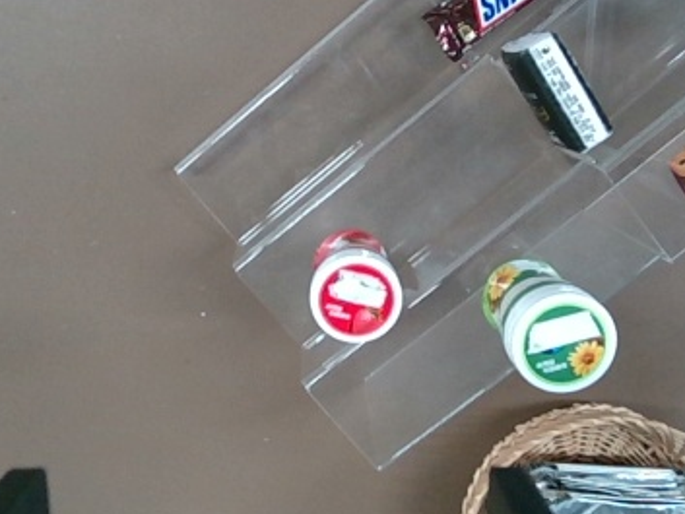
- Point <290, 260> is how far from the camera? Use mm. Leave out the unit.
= 585
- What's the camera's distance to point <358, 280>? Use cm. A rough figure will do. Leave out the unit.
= 41
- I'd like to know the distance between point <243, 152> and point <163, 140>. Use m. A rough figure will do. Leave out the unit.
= 0.06
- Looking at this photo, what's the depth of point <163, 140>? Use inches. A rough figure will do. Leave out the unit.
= 23
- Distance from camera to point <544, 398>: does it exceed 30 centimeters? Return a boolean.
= true
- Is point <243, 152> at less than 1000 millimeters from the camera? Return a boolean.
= true
